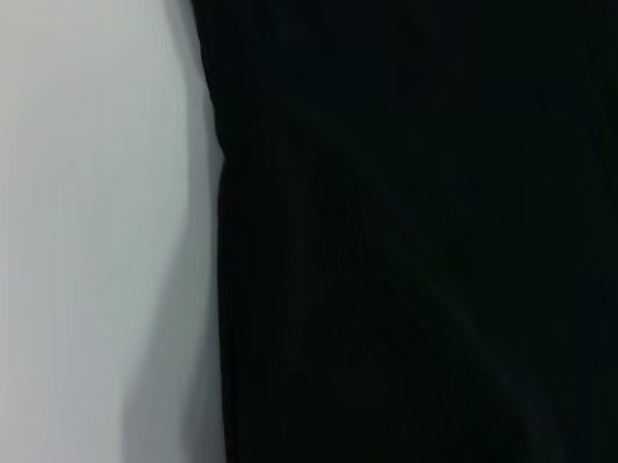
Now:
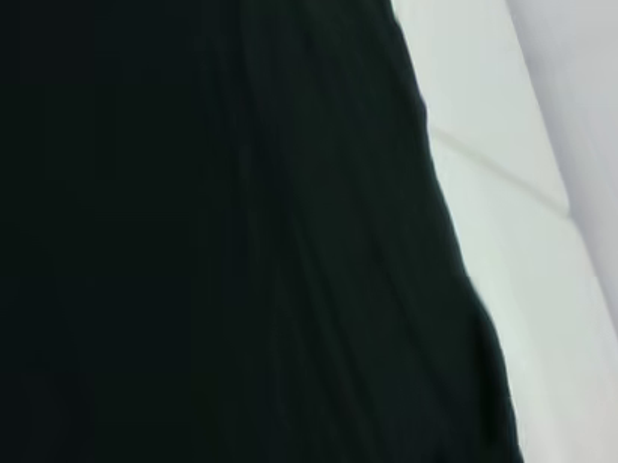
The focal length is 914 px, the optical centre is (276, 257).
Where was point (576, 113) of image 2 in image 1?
out of view
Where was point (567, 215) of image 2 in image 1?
out of view
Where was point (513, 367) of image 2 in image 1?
out of view
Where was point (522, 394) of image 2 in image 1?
out of view
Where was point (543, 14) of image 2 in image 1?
out of view
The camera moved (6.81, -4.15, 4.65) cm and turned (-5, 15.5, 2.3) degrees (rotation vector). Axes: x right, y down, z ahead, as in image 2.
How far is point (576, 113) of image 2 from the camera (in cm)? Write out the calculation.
In image 1: out of view, so can't triangulate
Depth: about 97.0 cm
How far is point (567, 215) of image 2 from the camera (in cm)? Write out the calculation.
In image 1: out of view, so can't triangulate
Depth: about 92.9 cm
